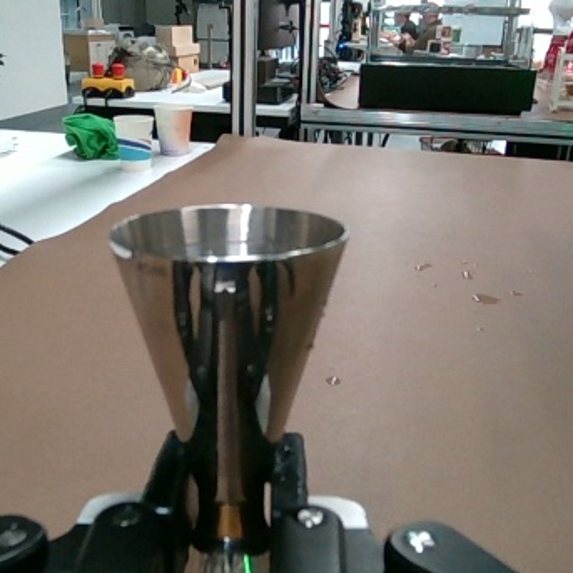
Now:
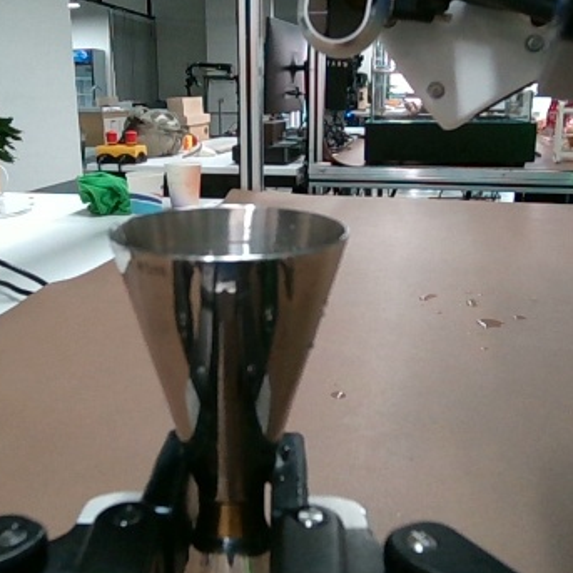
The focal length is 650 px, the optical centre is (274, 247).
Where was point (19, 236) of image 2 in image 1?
[3, 182]
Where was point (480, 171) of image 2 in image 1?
[475, 118]
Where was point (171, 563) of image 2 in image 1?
on the gripper
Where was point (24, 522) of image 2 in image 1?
on the gripper
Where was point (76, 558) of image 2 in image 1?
on the gripper
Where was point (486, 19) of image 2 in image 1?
moved
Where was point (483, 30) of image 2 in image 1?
moved
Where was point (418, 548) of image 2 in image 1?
on the gripper
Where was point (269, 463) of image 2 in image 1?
on the gripper
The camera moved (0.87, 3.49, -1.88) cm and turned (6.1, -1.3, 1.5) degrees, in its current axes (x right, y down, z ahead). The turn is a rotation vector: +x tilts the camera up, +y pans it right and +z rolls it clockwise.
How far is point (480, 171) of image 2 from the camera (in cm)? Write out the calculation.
Match in image 1: (475, 118)
Lens distortion: small
Corrected for the turn = (475, 118) rotated by (-6.1, 1.3, -1.5) degrees = (485, 183)
Disparity in y = 183 - 171 = 12 px
Pixels from centre = 183 - 247 = -64 px
Depth = (focal length · move down - pixels from centre · move ahead) / disparity = (650 · 3.49 - (-64) · (-1.88)) / 12 = (2268.5 - 120.32) / 12 = 2148.18 / 12 = 179.0 cm
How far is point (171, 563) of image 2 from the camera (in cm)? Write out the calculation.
Match in image 1: it moves with the camera, so can't triangulate
Depth ≈ 12.8 cm
